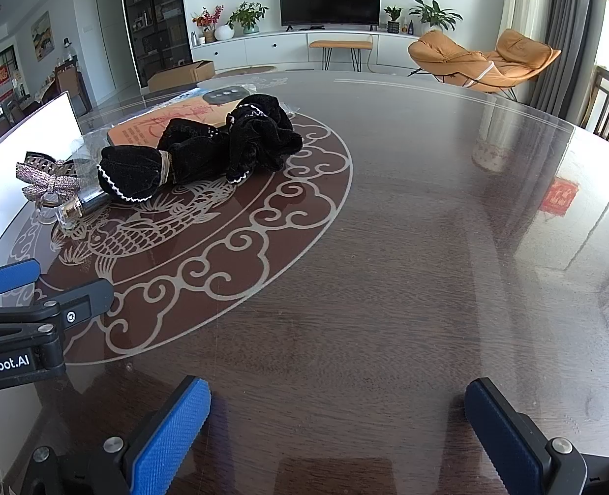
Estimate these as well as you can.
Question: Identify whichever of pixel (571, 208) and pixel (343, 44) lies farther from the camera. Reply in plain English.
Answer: Between pixel (343, 44) and pixel (571, 208), the one that lies farther from the camera is pixel (343, 44).

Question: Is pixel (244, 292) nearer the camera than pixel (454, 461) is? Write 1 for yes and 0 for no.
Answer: 0

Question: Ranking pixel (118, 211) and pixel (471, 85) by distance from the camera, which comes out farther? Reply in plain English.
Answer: As for pixel (118, 211) and pixel (471, 85), the farther away is pixel (471, 85).

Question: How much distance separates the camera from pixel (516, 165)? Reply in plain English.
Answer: The camera's distance to pixel (516, 165) comes out to 22.9 centimeters.

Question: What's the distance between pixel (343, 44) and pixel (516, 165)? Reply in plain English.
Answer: As the crow flies, pixel (343, 44) to pixel (516, 165) is 245.8 centimeters.

